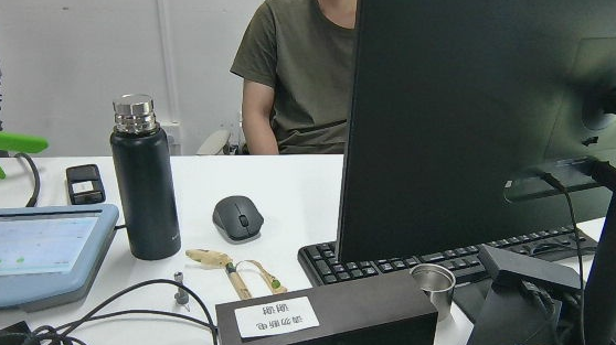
- Which word wrongly describes where the cup is relative to the dark bottle at (139, 143), right or left?
A) right
B) left
- B
- Suppose a toss meant for the dark bottle at (139, 143) hit the black monitor instead. Did it go wide to the left or right of the target, as seen by the camera?
A) right
B) left
- A
- If this photo were printed on thin paper, held up to a light and viewed from the back, on which side would the black monitor be: right or left?
A) left
B) right
- A
- Would the lens need a longer focus distance for the black monitor than for the dark bottle at (139, 143)?
A) no
B) yes
- A
- If the items were listed from top to bottom as they appear in the image, would the dark bottle at (139, 143) come before the black monitor?
A) yes
B) no
- B
